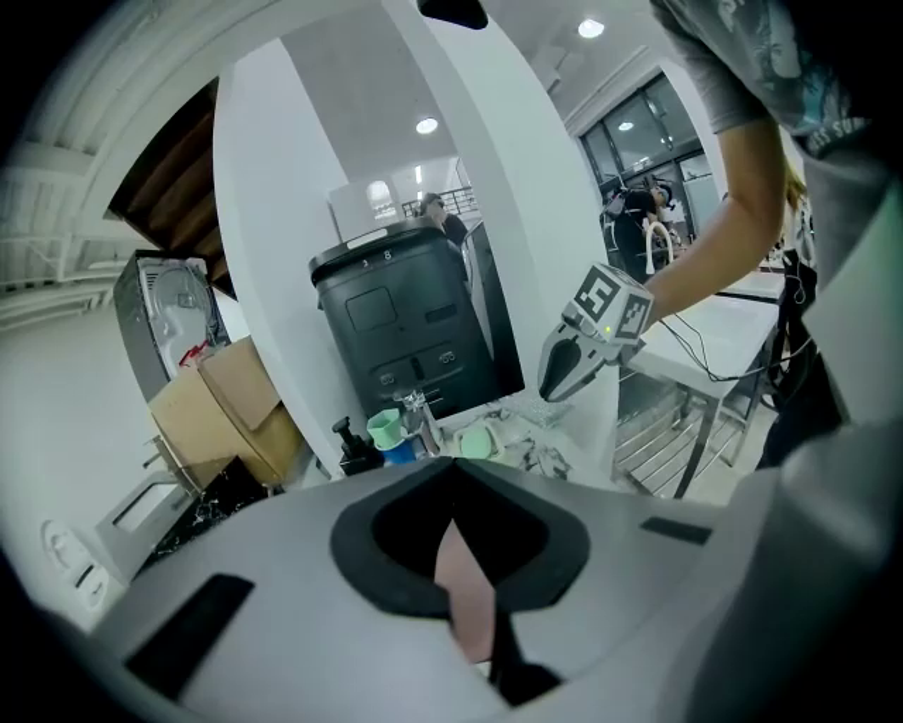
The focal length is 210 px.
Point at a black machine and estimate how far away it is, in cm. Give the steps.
Pixel: (402, 331)
Opposite edges: (338, 347), (471, 303)
Apparent span = √((471 - 338)² + (347 - 303)²) = 140 px
Real span ≈ 52.0 cm
Depth = focal length · real span / apparent span = 210 · 52.0 / 140 = 78.0 cm
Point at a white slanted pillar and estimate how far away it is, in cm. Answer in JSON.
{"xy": [325, 185], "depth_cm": 142.1}
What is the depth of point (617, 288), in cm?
19.0
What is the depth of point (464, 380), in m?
0.809
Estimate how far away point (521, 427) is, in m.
0.418
